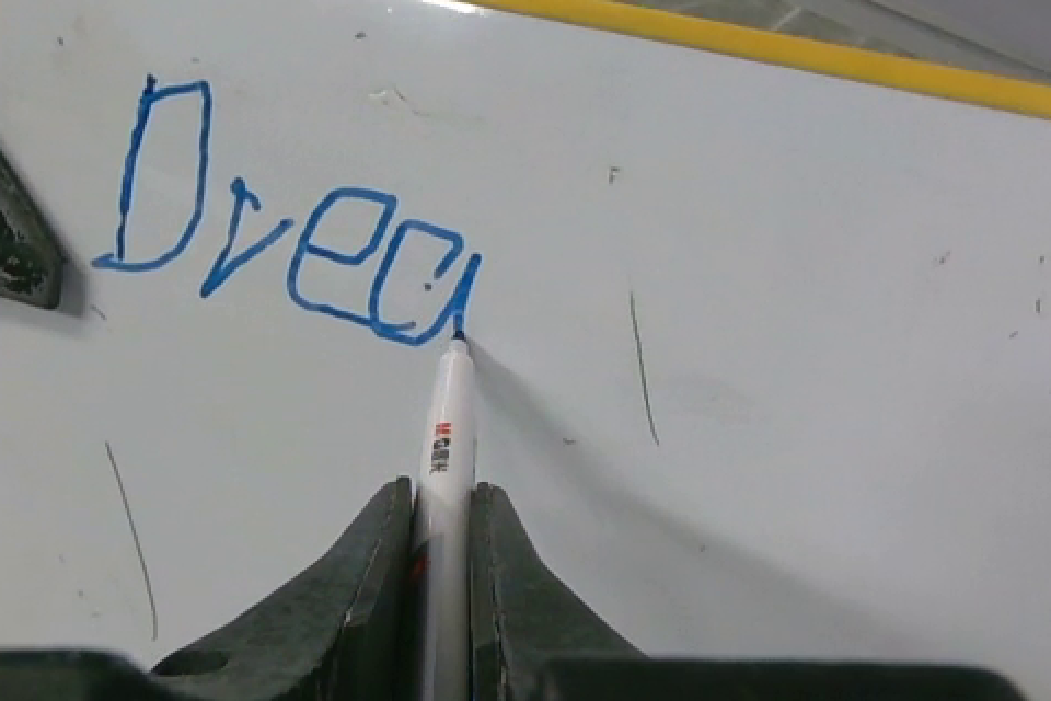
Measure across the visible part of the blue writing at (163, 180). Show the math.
Actual size ≈ 4.3 cm
Edges: (138, 271), (191, 84)
Size in pixels = sqrt((191 - 138)^2 + (271 - 84)^2) = 194 px
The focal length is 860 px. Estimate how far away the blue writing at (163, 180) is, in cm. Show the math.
Distance = focal length * actual size / size in pixels = 860 * 4.3 / 194 = 19.1 cm
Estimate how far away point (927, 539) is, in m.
0.16
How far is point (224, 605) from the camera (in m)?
0.20
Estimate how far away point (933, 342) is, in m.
0.16
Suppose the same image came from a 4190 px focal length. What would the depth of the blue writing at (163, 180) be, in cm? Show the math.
Distance = focal length * actual size / size in pixels = 4190 * 4.3 / 194 = 92.9 cm
